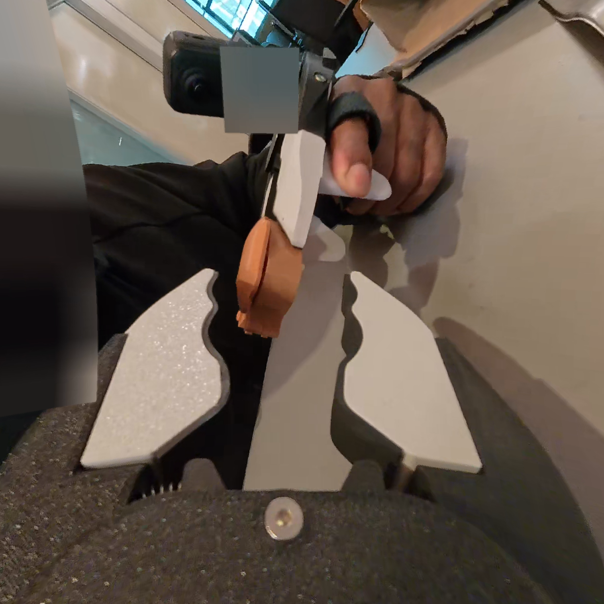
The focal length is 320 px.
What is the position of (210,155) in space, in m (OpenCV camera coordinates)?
(-0.840, -1.314, 2.818)

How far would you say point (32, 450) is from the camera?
0.059m

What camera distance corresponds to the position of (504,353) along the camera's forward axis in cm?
15.7

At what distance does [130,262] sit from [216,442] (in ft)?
1.046

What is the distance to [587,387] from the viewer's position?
12.7 cm

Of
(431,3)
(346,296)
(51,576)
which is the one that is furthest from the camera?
(431,3)

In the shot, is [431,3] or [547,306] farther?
[431,3]

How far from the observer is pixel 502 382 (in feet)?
0.498

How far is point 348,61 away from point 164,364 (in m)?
0.732

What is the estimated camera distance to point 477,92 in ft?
0.841

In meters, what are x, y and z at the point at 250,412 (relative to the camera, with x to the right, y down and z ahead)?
(-0.053, 0.110, 0.319)

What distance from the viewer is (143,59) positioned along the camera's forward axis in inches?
106.82

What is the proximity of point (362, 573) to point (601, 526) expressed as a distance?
0.371 feet

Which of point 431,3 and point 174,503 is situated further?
point 431,3

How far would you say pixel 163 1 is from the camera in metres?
3.126

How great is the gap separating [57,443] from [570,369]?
0.557ft

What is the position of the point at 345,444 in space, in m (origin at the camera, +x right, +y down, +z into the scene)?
(0.010, 0.033, 0.076)

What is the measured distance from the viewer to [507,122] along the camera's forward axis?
0.217 metres

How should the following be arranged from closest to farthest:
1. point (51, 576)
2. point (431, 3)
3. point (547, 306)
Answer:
1. point (51, 576)
2. point (547, 306)
3. point (431, 3)

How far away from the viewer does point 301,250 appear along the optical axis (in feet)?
0.481

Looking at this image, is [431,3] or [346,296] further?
[431,3]

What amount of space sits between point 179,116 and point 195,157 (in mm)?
505

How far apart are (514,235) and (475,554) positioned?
173 mm
